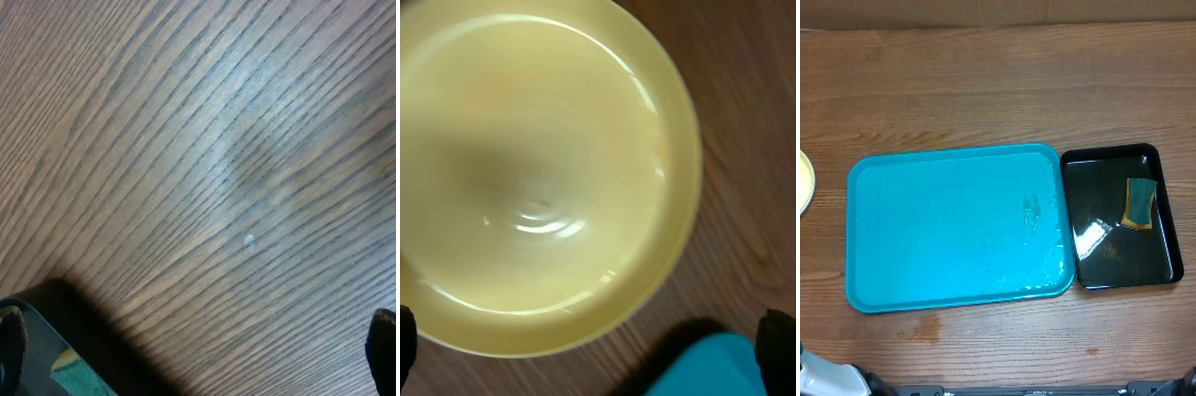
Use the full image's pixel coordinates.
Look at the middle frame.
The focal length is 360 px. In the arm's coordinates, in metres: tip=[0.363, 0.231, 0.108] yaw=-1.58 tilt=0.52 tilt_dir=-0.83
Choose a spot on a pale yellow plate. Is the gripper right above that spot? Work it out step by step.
Pale yellow plate: at (512, 165)
Spot straight below the gripper: (505, 238)
Gap right in the image: about 0.004 m
Gap up in the image: about 0.040 m
Image right, in the arm's axes = (cos(yaw), sin(yaw)) = (cos(-1.58), sin(-1.58)) = (-0.009, -1.000)
Image up, in the arm's axes = (-sin(yaw), cos(yaw)) = (1.000, -0.009)
Move = gap right * image right + gap up * image up = 0.004 * (-0.009, -1.000) + 0.040 * (1.000, -0.009) = (0.040, -0.004) m
Goal = tip + move = (0.363, 0.231) + (0.040, -0.004) = (0.403, 0.227) m
Distance to move = sqrt(0.040^2 + (-0.004)^2) = 0.040 m
Lined up (within 0.02 m)? 0.040 >= 0.02, so no
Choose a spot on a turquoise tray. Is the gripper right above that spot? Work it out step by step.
Turquoise tray: at (706, 368)
Spot straight below the gripper: (505, 238)
Gap right in the image: about 0.148 m
Gap up in the image: about -0.112 m
Image right, in the arm's axes = (cos(yaw), sin(yaw)) = (cos(-1.58), sin(-1.58)) = (-0.009, -1.000)
Image up, in the arm's axes = (-sin(yaw), cos(yaw)) = (1.000, -0.009)
Move = gap right * image right + gap up * image up = 0.148 * (-0.009, -1.000) + (-0.112) * (1.000, -0.009) = (-0.113, -0.147) m
Goal = tip + move = (0.363, 0.231) + (-0.113, -0.147) = (0.250, 0.084) m
Distance to move = sqrt((-0.113)^2 + (-0.147)^2) = 0.185 m
Lined up (within 0.02 m)? 0.185 >= 0.02, so no
